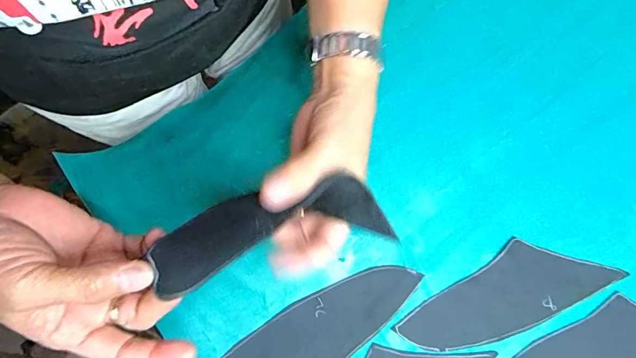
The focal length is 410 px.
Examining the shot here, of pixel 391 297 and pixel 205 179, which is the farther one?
pixel 205 179

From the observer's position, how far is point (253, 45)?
57.4 centimetres

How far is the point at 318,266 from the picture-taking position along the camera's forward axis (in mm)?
360

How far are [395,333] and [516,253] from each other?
0.425ft

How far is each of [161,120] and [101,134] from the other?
0.378ft

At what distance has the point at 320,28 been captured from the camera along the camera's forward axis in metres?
0.306

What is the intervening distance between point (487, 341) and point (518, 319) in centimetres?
3.3

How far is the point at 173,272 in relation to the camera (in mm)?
241

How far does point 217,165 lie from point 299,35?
0.558 feet

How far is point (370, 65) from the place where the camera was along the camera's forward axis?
0.298 meters

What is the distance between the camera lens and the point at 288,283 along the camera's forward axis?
35.5 cm

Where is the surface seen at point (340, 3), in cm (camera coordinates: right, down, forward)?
(1.6, -12.4, 29.6)

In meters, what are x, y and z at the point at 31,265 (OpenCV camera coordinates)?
(-0.144, 0.044, 0.212)

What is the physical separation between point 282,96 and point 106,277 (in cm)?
25.5

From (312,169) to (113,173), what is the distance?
10.17 inches

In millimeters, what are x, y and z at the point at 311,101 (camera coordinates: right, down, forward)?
(-4, -59, 312)

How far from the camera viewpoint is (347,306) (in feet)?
1.149

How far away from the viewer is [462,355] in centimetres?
33.6

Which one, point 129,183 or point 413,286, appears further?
point 129,183

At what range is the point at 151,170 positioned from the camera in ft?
1.364

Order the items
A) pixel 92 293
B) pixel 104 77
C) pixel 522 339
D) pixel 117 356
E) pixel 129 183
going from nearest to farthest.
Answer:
pixel 92 293, pixel 117 356, pixel 522 339, pixel 104 77, pixel 129 183

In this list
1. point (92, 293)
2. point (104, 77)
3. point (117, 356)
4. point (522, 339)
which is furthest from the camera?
point (104, 77)

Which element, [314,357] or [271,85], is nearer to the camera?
[314,357]
